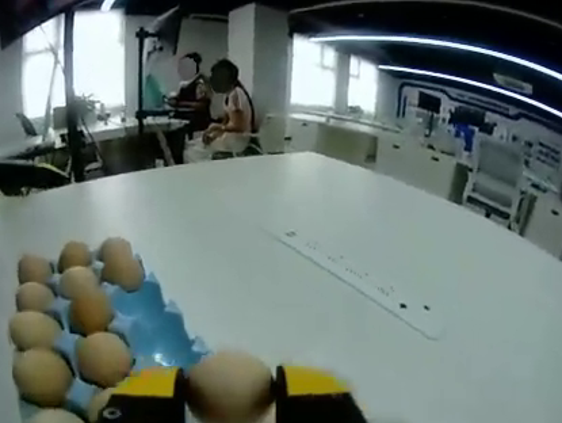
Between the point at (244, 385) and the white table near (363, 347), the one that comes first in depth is the point at (244, 385).
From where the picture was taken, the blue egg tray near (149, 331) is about 19.0 centimetres away.
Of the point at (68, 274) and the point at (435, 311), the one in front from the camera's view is the point at (68, 274).
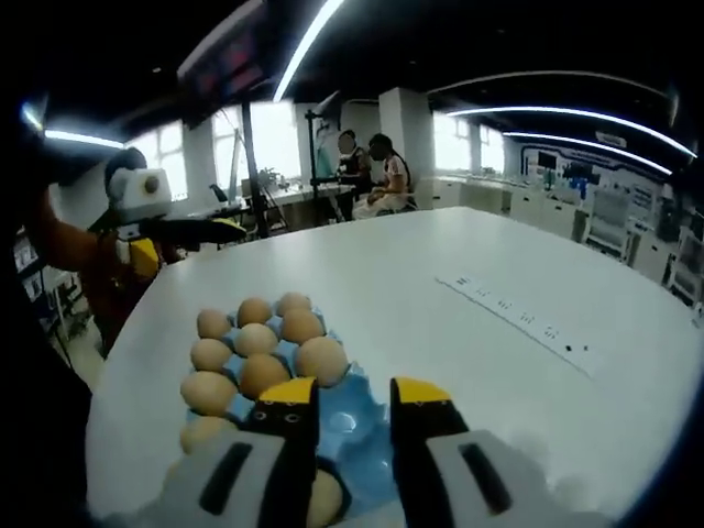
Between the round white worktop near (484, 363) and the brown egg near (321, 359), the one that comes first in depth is the brown egg.
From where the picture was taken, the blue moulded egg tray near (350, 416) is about 13.9 centimetres away.
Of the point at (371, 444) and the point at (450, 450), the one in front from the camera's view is the point at (450, 450).
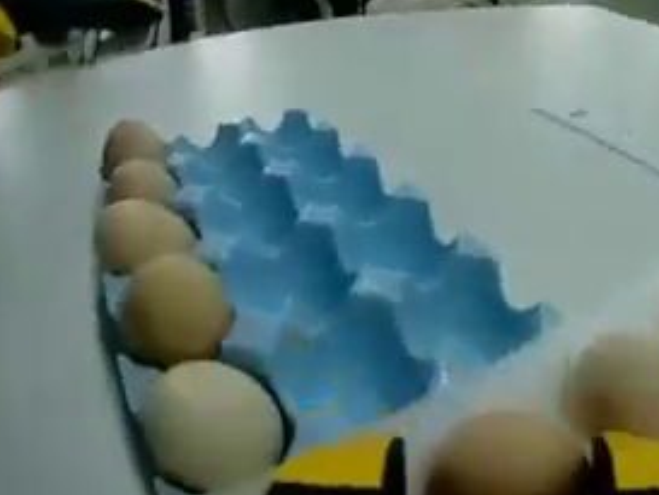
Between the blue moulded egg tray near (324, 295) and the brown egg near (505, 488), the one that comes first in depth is the brown egg.
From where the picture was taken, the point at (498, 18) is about 74.0 centimetres away.
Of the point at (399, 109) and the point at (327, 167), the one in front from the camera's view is the point at (327, 167).
